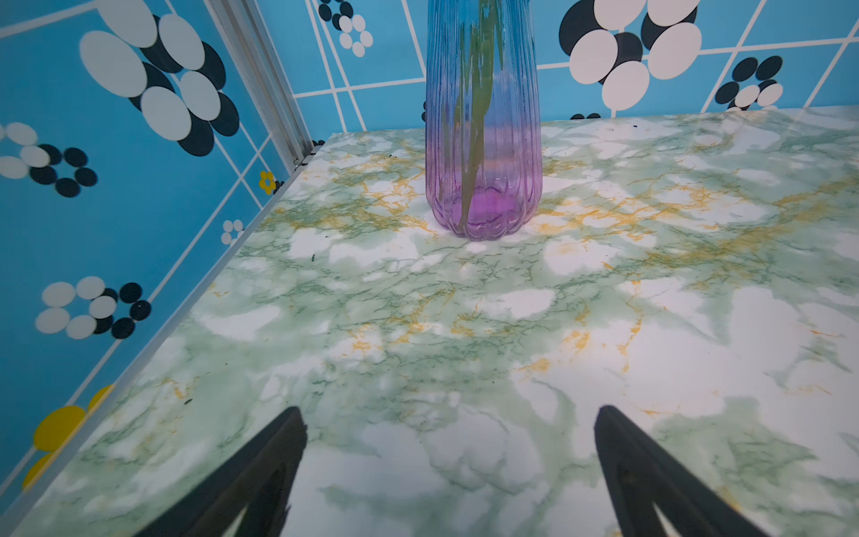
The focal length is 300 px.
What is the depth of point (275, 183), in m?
0.444
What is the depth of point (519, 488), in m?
0.149
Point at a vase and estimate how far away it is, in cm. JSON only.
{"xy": [484, 157], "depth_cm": 23.2}
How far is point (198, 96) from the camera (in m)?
0.330
